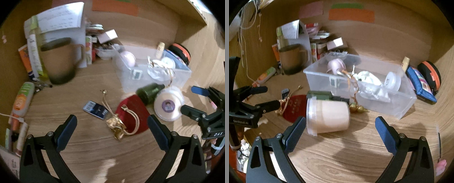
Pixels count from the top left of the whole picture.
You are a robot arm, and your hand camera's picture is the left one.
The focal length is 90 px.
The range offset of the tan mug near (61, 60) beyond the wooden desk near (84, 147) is 6.0 centimeters.
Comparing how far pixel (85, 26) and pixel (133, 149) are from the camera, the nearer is pixel (133, 149).
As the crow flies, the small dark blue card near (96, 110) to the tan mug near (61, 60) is 14.2 centimeters.
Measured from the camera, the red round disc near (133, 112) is 13.5 centimeters away.
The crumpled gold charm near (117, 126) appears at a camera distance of 12.9 centimeters.
